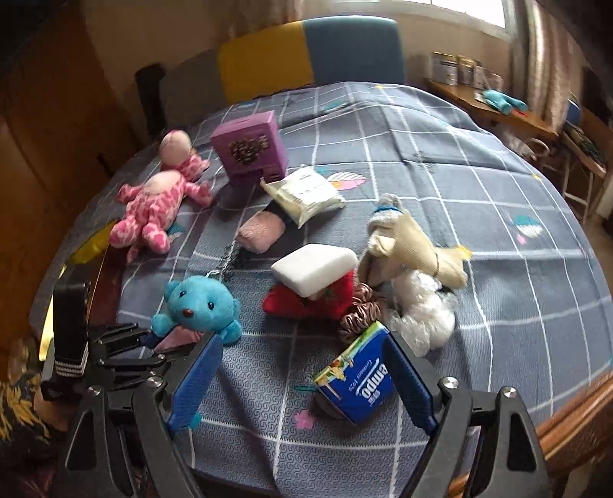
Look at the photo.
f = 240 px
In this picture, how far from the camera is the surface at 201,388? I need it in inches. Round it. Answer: The camera is 3 inches from the surface at 201,388.
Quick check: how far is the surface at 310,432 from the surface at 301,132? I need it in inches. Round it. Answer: Around 23 inches, point to point.
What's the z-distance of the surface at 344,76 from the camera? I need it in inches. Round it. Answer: Approximately 26 inches.
